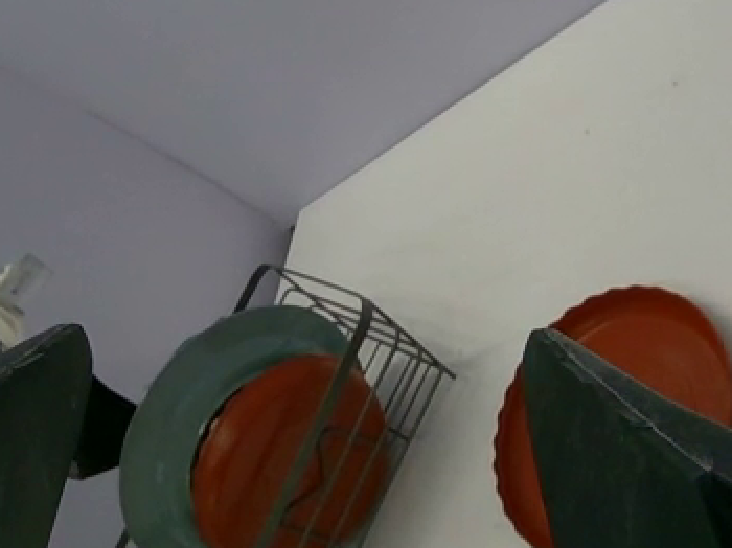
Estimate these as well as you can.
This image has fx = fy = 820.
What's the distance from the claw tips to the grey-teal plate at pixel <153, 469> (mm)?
446
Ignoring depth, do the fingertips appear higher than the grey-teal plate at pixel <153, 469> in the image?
yes
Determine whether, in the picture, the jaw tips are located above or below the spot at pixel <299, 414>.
above
